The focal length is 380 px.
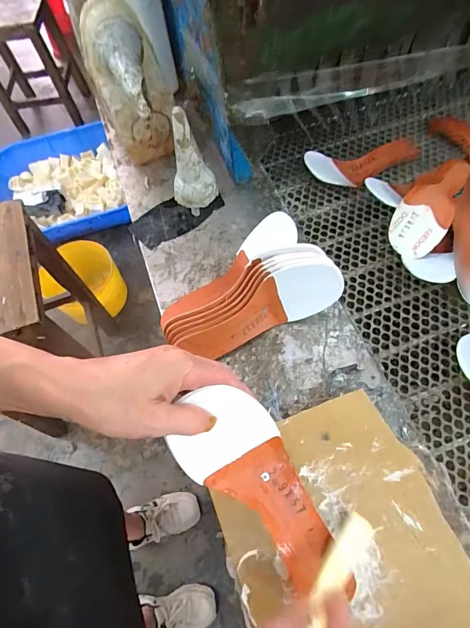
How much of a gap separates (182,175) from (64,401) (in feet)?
1.437

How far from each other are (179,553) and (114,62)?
3.692ft

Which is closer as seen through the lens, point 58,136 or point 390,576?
point 390,576

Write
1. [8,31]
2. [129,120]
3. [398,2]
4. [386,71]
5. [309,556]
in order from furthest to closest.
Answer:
[8,31] > [129,120] > [386,71] > [398,2] > [309,556]

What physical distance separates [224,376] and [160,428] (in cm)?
6.1

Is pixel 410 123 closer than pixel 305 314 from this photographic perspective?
No

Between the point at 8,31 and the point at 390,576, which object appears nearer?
the point at 390,576

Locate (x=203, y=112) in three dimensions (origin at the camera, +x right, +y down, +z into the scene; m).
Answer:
(-0.057, -0.362, 0.687)

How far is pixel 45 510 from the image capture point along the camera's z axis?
494mm

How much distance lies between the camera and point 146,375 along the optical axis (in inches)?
9.47

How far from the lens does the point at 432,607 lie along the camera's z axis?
1.046 ft

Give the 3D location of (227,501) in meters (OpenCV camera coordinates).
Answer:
(-0.007, 0.175, 0.358)

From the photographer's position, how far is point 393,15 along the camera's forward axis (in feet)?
1.537

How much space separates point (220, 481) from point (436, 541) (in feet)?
0.662

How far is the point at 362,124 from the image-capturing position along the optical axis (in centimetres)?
67.8

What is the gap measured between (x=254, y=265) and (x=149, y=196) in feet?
0.884

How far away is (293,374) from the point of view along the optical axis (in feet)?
1.595

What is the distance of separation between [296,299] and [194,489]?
842 mm

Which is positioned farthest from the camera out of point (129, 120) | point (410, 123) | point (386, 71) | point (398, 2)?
point (410, 123)

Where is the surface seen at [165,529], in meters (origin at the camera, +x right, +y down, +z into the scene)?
(-0.179, 0.557, 0.987)

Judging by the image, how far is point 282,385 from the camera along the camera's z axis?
18.93 inches

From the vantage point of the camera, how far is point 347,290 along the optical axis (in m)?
0.543

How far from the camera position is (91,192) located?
1.590 metres
